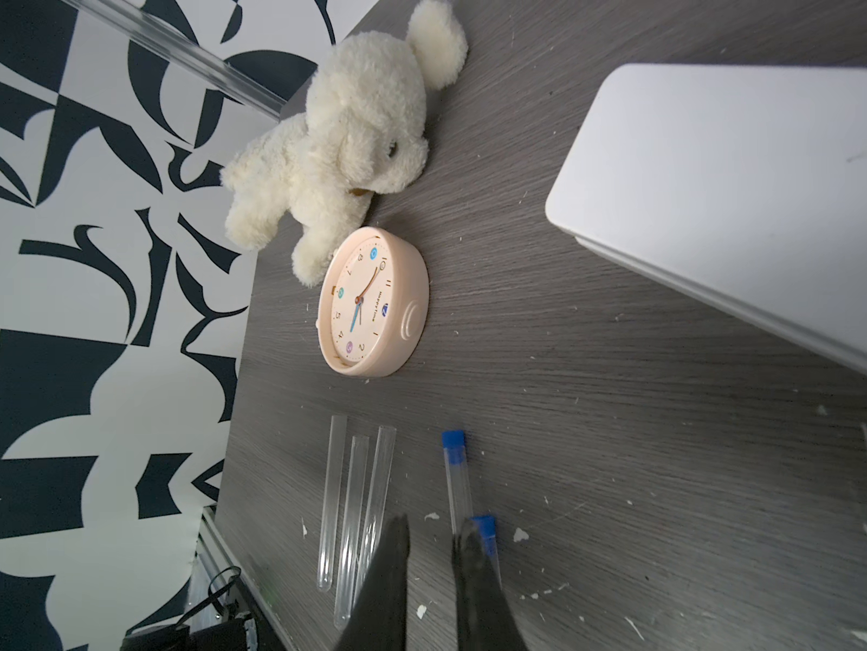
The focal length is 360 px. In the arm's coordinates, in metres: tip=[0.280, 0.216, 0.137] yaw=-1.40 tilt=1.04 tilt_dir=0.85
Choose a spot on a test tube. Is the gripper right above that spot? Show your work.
Test tube: pixel (454, 448)
Spot straight below the gripper: (637, 492)
Error right in the picture ≈ -0.108 m
Error up in the picture ≈ 0.017 m
Picture right, in the arm's axes = (cos(yaw), sin(yaw)) = (cos(-1.40), sin(-1.40)) = (0.170, -0.985)
Picture up, in the arm's axes = (-sin(yaw), cos(yaw)) = (0.985, 0.170)
Move = error right × picture right + error up × picture up = -0.108 × (0.170, -0.985) + 0.017 × (0.985, 0.170) = (-0.002, 0.109) m
Goal = tip + move = (0.280, 0.216) + (-0.002, 0.109) = (0.278, 0.325) m
Length of the move = √((-0.002)² + 0.109²) = 0.109 m
Lined up (within 0.02 m)? 0.109 ≥ 0.02, so no
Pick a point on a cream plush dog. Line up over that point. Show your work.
Cream plush dog: pixel (349, 150)
Spot straight below the gripper: (637, 492)
Error right in the picture ≈ -0.142 m
Error up in the picture ≈ 0.217 m
Picture right, in the arm's axes = (cos(yaw), sin(yaw)) = (cos(-1.40), sin(-1.40)) = (0.170, -0.985)
Picture up, in the arm's axes = (-sin(yaw), cos(yaw)) = (0.985, 0.170)
Move = error right × picture right + error up × picture up = -0.142 × (0.170, -0.985) + 0.217 × (0.985, 0.170) = (0.190, 0.177) m
Goal = tip + move = (0.280, 0.216) + (0.190, 0.177) = (0.470, 0.393) m
Length of the move = √(0.190² + 0.177²) = 0.260 m
Already lined up (within 0.02 m)? 0.260 ≥ 0.02, so no
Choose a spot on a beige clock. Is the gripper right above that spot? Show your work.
Beige clock: pixel (374, 294)
Spot straight below the gripper: (637, 492)
Error right in the picture ≈ -0.170 m
Error up in the picture ≈ 0.129 m
Picture right, in the arm's axes = (cos(yaw), sin(yaw)) = (cos(-1.40), sin(-1.40)) = (0.170, -0.985)
Picture up, in the arm's axes = (-sin(yaw), cos(yaw)) = (0.985, 0.170)
Move = error right × picture right + error up × picture up = -0.170 × (0.170, -0.985) + 0.129 × (0.985, 0.170) = (0.098, 0.189) m
Goal = tip + move = (0.280, 0.216) + (0.098, 0.189) = (0.378, 0.405) m
Length of the move = √(0.098² + 0.189²) = 0.213 m
Lined up (within 0.02 m)? 0.213 ≥ 0.02, so no
